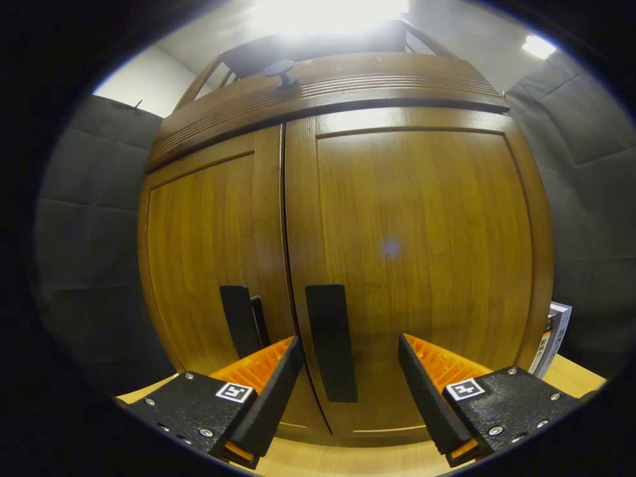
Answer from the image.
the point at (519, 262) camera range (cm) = 13.4
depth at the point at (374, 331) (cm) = 16.9
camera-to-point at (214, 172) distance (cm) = 22.4
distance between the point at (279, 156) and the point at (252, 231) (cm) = 9.0
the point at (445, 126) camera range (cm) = 16.1
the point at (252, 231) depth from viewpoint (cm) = 20.3
